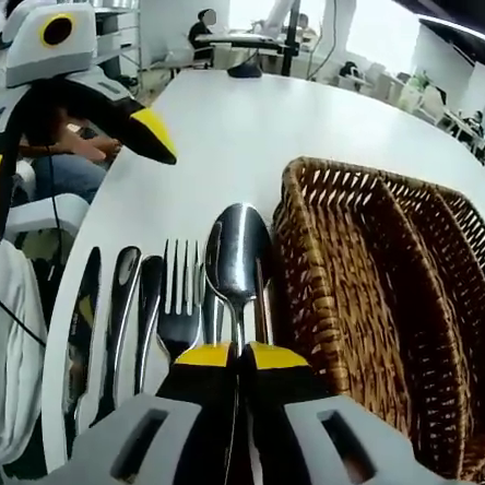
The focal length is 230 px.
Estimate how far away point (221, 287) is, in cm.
13.9
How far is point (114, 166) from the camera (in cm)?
21.3
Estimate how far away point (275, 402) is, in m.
0.061
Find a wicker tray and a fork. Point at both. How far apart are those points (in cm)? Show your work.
Wicker tray: pixel (366, 292), depth ≈ 14.3 cm
Fork: pixel (178, 324), depth ≈ 12.6 cm
Gap in the image plane ≈ 12.6 cm
Depth gap = 14.3 - 12.6 = 1.7 cm
Total distance = √(gap in the image plane² + depth gap²) = √(12.6² + 1.7²) = 12.7 cm
